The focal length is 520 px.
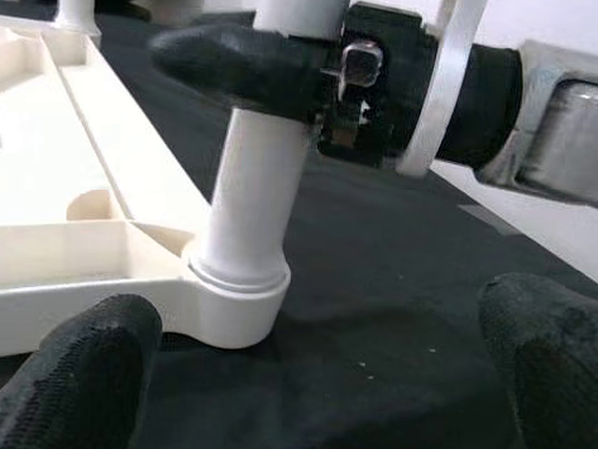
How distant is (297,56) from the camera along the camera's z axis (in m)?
0.187

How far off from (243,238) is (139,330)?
15.2 centimetres

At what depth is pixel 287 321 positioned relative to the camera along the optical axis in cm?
29.4

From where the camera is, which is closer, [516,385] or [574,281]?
[516,385]

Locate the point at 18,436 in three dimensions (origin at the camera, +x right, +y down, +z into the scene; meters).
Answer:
(-0.034, 0.026, 0.059)

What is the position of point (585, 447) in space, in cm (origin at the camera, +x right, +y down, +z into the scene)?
(3.8, 3.0, 6.7)

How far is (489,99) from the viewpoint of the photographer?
0.648ft

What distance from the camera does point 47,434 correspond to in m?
0.061

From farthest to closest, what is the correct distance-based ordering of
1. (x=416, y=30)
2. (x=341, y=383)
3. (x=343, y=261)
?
(x=343, y=261) → (x=341, y=383) → (x=416, y=30)

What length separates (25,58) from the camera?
1.680 ft

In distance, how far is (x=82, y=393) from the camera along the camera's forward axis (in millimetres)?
69

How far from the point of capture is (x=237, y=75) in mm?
185

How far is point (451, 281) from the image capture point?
0.396 metres

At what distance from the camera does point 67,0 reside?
0.576m

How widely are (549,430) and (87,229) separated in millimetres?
230

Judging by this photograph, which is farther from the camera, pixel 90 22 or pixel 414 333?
pixel 90 22

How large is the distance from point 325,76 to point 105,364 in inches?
5.63

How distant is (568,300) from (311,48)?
0.447ft

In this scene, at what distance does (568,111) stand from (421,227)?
11.66 inches

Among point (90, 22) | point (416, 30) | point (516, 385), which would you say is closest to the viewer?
point (516, 385)

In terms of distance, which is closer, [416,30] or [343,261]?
[416,30]

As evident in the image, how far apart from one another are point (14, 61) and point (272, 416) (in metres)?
0.447

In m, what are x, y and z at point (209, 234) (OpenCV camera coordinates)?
(-0.043, 0.005, 0.245)
